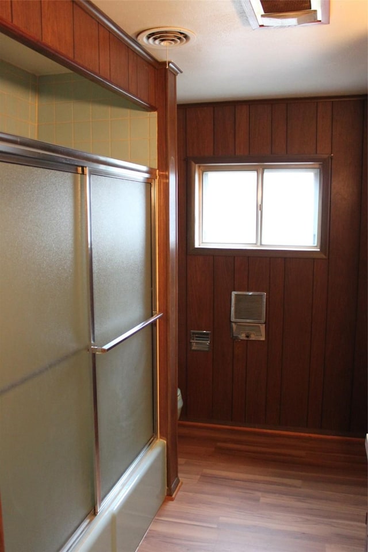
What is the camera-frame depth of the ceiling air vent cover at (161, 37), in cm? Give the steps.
Edge pixels: (136, 37), (193, 37)
Real size parallel to the image plane ≈ 24.4 cm
Size in pixels = 193 − 136 = 57 px
Focal length ≈ 510 px
Distance = focal length × real size ÷ size in pixels = 510 × 24.4 ÷ 57 = 218.3 cm
